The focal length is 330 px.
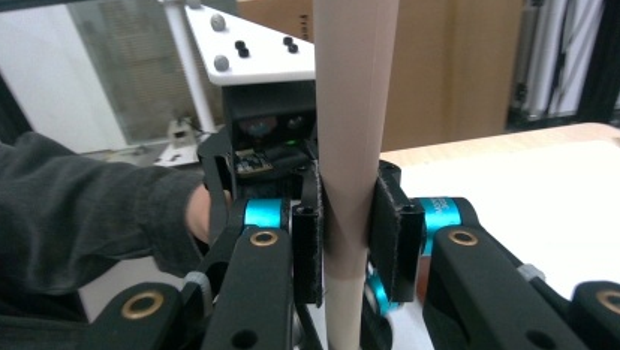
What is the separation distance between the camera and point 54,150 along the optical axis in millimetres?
341

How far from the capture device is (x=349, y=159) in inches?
3.24

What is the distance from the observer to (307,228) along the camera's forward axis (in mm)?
77

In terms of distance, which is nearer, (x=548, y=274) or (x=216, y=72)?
(x=216, y=72)

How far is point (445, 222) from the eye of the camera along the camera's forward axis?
0.079m

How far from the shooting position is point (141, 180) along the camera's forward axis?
30.0 centimetres

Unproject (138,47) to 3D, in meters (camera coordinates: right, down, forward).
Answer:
(-1.219, -0.911, 2.299)

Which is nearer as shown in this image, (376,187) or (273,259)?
(273,259)

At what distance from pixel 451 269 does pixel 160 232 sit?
0.266 m

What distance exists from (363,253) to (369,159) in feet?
0.130

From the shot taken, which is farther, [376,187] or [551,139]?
[551,139]

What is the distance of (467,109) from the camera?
1.823 m

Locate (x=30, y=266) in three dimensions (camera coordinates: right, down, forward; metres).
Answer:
(-0.258, 0.085, 0.299)

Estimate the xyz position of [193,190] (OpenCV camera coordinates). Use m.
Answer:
(-0.098, 0.013, 0.275)

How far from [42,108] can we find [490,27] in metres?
3.070

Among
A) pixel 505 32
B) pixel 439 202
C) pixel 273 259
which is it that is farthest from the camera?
pixel 505 32

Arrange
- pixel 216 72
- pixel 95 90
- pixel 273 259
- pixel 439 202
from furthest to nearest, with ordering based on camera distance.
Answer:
pixel 95 90 → pixel 216 72 → pixel 439 202 → pixel 273 259

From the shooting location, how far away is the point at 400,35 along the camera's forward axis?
1.630 meters

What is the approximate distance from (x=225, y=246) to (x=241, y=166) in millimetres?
97

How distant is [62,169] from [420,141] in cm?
182.0

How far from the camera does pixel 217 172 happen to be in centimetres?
17.3

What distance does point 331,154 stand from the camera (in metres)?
0.083

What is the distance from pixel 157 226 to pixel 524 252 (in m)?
0.339
